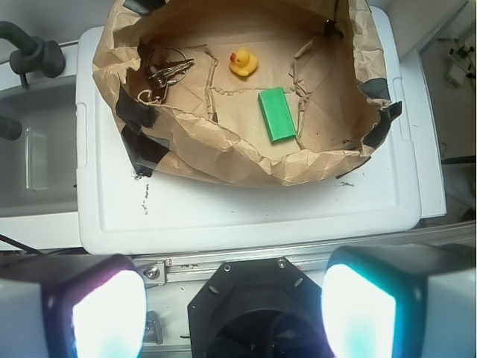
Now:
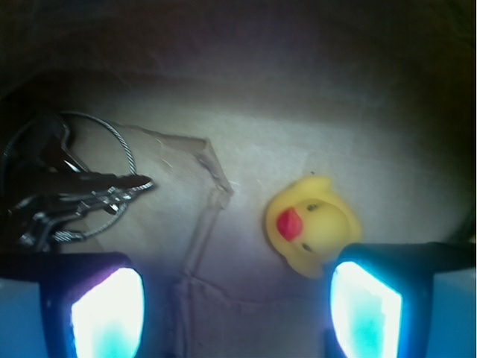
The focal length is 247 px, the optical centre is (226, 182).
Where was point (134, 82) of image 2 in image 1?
[181, 34]
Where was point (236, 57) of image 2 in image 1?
[210, 19]
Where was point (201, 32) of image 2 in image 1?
[198, 14]
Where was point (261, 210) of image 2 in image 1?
[228, 63]
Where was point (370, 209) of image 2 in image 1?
[264, 55]
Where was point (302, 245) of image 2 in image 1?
[237, 60]
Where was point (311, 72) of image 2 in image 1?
[232, 17]
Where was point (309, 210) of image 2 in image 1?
[237, 51]
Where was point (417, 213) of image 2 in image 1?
[281, 53]
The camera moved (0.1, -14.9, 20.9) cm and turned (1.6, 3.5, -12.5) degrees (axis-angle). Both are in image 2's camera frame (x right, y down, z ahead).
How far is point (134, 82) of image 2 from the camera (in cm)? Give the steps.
Same point in image 1: (181, 34)
Lens distortion: too large to triangulate
Depth ~ 9.2 cm
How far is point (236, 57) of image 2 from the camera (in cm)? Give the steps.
Same point in image 1: (210, 19)
Lens distortion: too large to triangulate
Depth ~ 8.7 cm
